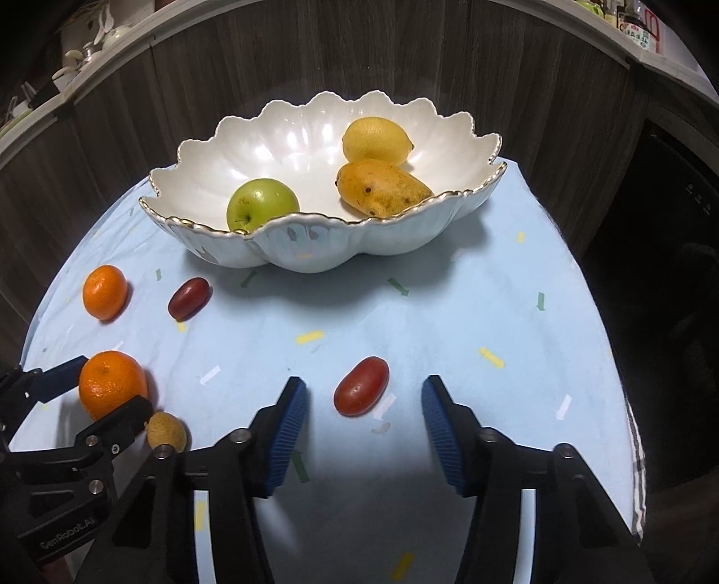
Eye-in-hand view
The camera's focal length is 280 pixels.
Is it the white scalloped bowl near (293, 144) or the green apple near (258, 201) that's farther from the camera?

The white scalloped bowl.

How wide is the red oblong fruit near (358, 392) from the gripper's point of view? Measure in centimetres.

Around 1.8 cm.

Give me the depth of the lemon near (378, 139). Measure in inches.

Around 8.0 in.

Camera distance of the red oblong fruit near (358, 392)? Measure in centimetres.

Around 11.7 cm.

